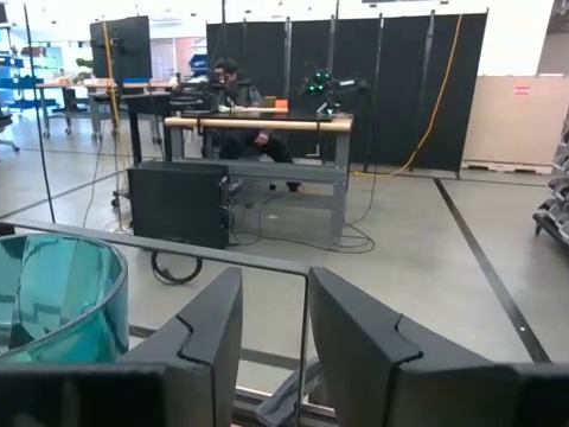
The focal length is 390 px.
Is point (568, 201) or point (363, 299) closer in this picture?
point (363, 299)

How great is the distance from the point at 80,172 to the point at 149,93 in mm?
1934

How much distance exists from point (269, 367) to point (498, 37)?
15.381ft

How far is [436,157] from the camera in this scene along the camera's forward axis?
16.485 feet

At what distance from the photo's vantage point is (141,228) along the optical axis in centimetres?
259.3

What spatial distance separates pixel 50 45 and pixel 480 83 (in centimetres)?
514.9

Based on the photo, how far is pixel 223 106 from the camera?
297.2cm

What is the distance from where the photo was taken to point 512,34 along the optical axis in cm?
460.0

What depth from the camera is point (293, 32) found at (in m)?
4.603

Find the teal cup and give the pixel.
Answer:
[12, 298]

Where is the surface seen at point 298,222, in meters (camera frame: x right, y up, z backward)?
(0.106, -0.078, -3.310)

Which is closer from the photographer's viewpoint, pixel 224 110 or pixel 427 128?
pixel 224 110

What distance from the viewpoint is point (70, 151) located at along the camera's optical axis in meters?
4.873

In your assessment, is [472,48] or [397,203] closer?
[397,203]

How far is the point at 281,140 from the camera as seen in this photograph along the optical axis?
2753 millimetres

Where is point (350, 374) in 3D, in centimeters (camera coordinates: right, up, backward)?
(1.3, -3.2, -7.8)

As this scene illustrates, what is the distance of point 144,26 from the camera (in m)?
2.765

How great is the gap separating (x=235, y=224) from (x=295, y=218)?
57.9 centimetres
